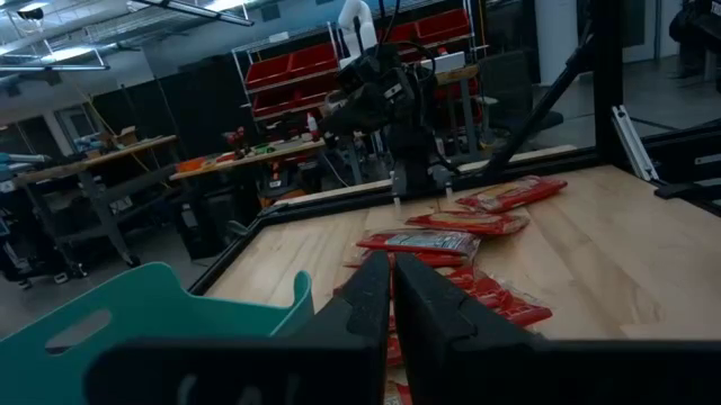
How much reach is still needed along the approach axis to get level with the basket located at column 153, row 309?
22.6 cm.
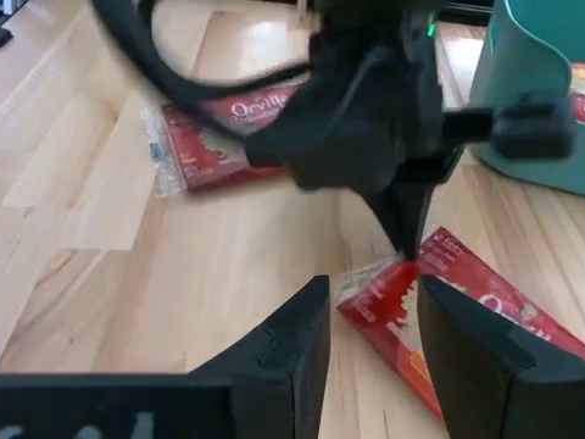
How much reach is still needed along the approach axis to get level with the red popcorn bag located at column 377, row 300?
11.5 cm.
